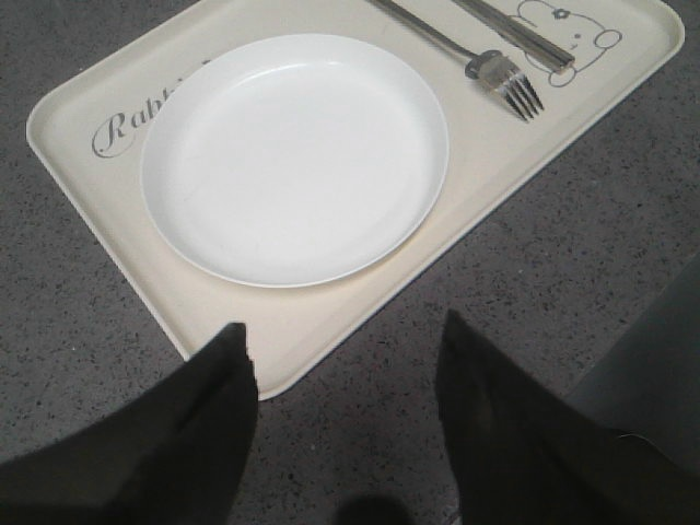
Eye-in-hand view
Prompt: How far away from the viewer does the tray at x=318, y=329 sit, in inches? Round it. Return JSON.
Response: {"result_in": 11}

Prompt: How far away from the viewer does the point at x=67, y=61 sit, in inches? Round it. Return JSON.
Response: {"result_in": 16}

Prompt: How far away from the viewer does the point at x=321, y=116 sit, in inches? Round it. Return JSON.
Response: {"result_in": 14}

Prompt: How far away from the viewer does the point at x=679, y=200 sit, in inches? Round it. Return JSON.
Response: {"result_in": 12}

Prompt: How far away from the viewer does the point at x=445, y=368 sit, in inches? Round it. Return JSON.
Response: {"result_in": 4}

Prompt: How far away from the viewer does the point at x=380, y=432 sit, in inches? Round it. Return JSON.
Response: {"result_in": 10}

